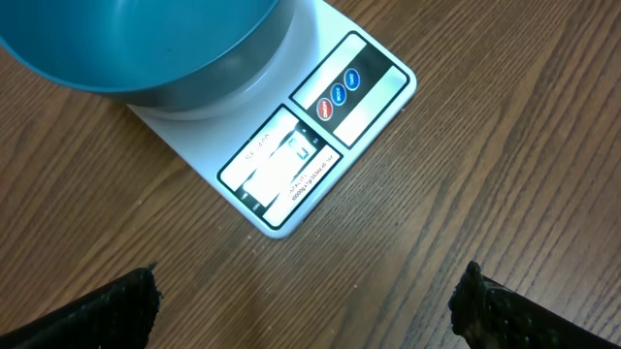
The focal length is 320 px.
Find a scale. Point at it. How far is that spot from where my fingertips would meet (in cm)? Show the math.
Where the fingertips would meet: pixel (308, 286), depth ≈ 9.5 cm
Scale: pixel (273, 142), depth ≈ 21.2 cm
Ahead = object depth - fingertip depth = 21.2 - 9.5 = 11.7 cm
Right of the fingertips ≈ -2.5 cm
Down from the fingertips ≈ -5.6 cm
Total distance = √(ahead² + right² + down²) = √(11.7² + (-2.5)² + (-5.6)²) = 13.2 cm
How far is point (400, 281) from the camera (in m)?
0.208
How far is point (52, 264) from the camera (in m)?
0.229
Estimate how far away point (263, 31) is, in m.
0.145
